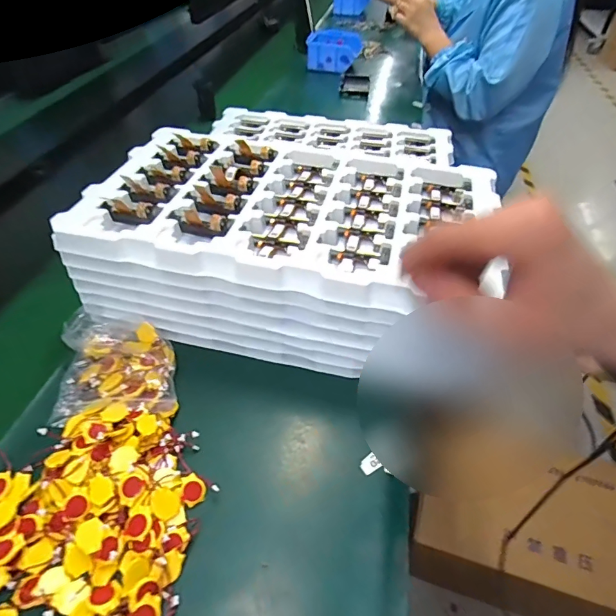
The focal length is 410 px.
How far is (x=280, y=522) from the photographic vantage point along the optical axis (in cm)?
34.1

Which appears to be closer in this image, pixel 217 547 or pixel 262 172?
pixel 217 547

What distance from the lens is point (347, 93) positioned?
3.258ft

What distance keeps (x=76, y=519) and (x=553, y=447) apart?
776 mm

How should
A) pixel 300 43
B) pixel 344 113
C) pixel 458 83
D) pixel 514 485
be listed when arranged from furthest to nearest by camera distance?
pixel 300 43
pixel 344 113
pixel 458 83
pixel 514 485

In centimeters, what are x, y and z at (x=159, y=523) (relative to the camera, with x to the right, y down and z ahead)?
(-11.5, 16.7, 32.1)

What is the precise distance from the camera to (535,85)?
3.126ft

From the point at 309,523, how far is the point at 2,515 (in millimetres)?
242

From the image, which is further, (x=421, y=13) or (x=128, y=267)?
(x=421, y=13)

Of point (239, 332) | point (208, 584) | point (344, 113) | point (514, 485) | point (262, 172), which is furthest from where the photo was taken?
point (344, 113)

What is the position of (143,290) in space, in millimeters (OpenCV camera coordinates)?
(-166, -18, 418)

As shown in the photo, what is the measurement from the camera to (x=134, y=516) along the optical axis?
1.050 ft

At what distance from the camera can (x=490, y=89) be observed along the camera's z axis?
93.3cm

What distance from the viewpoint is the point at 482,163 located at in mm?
1055

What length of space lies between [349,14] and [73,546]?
180.9 centimetres

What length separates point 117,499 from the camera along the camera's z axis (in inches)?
12.92

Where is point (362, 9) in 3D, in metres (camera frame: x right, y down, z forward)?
(0.202, -1.109, 1.543)

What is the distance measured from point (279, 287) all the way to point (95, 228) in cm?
19.0

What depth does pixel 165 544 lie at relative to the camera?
1.023ft

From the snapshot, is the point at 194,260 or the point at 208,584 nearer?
the point at 208,584

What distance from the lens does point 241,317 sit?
412 mm

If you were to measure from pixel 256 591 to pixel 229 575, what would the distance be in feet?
0.08

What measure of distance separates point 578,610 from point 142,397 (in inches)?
33.94
